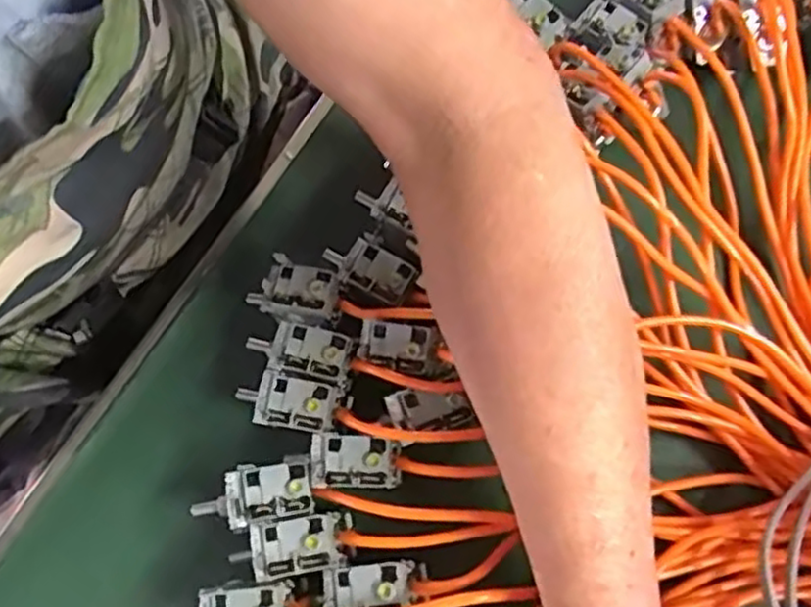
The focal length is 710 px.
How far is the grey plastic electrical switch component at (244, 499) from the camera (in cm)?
32.5
